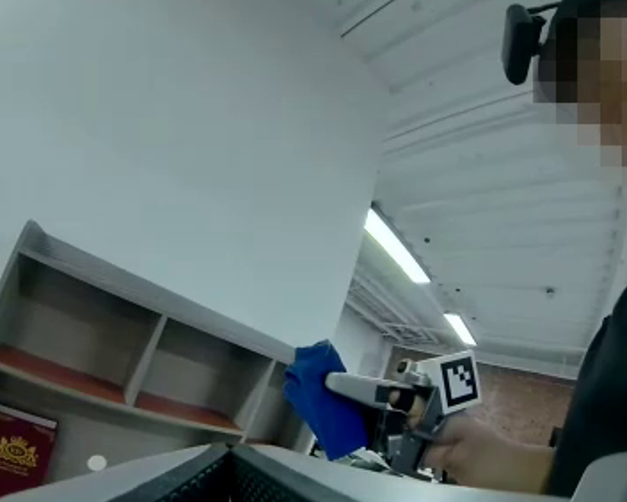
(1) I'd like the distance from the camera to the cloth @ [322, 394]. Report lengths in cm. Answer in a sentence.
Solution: The estimated depth of the cloth @ [322, 394] from the camera is 28.9 centimeters.
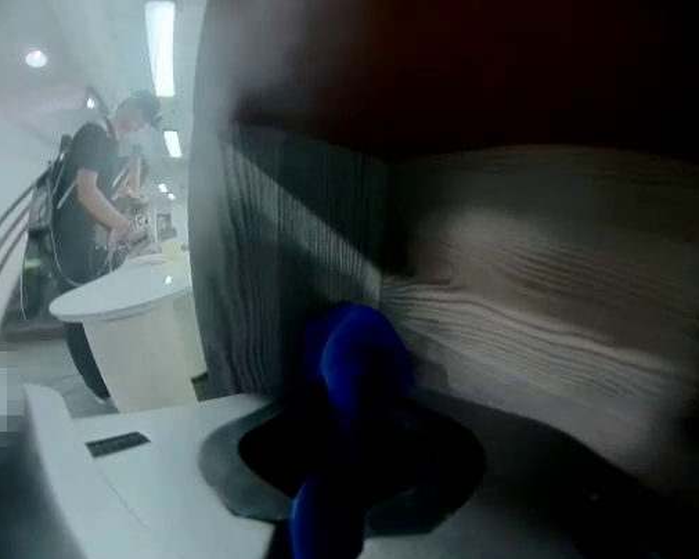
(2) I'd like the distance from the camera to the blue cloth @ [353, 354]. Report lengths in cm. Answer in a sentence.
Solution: The estimated depth of the blue cloth @ [353, 354] from the camera is 10.6 centimeters.
